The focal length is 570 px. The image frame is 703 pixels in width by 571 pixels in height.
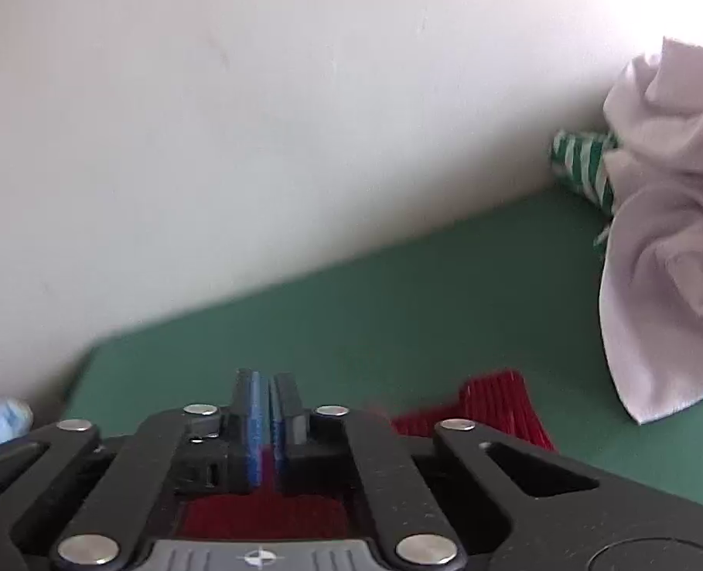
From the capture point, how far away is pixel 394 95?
0.518 m

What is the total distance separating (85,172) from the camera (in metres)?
0.544

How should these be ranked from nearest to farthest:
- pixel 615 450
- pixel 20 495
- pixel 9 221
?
pixel 20 495 → pixel 615 450 → pixel 9 221

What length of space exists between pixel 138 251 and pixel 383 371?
1.068 feet

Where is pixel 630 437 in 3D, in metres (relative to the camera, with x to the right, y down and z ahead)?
(0.161, 0.087, 0.296)

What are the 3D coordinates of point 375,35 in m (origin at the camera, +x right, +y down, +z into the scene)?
(0.027, -0.221, 0.484)

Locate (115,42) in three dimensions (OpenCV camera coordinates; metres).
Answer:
(-0.213, -0.225, 0.472)

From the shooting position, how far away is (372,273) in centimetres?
52.5

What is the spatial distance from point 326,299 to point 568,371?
236 mm

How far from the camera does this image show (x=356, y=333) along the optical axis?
1.532 ft

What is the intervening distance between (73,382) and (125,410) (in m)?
0.269

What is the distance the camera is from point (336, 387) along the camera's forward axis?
42.7 cm

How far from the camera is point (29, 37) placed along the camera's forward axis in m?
0.458

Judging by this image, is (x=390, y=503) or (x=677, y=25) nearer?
(x=390, y=503)

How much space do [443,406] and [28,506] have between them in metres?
0.325

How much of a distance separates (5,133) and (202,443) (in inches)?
22.18

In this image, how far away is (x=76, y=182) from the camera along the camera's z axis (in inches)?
21.69

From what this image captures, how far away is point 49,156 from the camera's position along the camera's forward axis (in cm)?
53.2

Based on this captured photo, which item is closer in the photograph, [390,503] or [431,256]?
[390,503]

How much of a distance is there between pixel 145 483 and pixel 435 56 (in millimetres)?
498

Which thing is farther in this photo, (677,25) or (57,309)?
(57,309)

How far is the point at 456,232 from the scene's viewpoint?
522 millimetres

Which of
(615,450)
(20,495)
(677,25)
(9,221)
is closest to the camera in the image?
(20,495)
